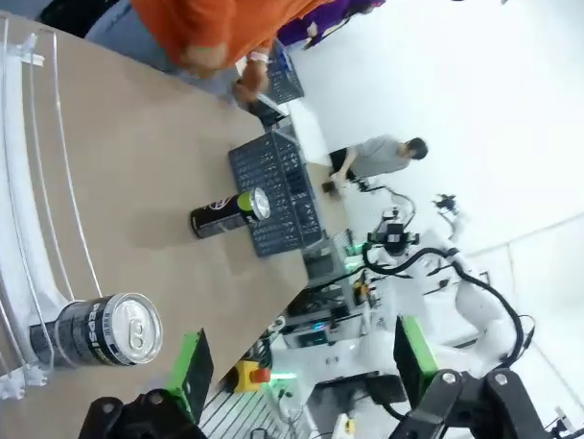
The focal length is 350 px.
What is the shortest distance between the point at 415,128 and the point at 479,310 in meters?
3.44

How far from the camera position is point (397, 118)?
12.943 feet

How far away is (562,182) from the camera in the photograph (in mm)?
3361

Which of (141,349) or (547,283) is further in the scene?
(547,283)

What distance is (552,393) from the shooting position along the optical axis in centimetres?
256.3

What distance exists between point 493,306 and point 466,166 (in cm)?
339.1

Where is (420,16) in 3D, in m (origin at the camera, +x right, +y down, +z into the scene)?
(1.574, -2.521, 3.590)

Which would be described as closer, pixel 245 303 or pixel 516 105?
pixel 245 303

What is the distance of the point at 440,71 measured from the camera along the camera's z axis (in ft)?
11.96

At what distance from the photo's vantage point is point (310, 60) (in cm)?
411.9

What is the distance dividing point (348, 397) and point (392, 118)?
330.2 cm

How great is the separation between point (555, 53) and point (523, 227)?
230.6 centimetres

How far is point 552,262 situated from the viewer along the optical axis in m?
3.51

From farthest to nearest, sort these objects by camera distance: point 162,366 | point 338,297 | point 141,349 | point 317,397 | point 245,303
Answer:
point 317,397
point 338,297
point 245,303
point 162,366
point 141,349

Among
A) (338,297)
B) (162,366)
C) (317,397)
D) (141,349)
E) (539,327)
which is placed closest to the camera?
(141,349)

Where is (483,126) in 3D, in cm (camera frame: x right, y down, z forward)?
(227.7, -113.1, 360.4)

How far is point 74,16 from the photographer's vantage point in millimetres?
1181

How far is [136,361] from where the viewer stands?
0.729 feet

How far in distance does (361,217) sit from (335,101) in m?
1.48

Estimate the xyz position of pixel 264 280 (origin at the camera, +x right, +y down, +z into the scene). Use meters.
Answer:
(-0.068, 0.150, 0.838)

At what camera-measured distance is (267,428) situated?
2.842 ft

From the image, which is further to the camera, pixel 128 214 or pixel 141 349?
pixel 128 214

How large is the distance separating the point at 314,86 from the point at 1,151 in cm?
426.7
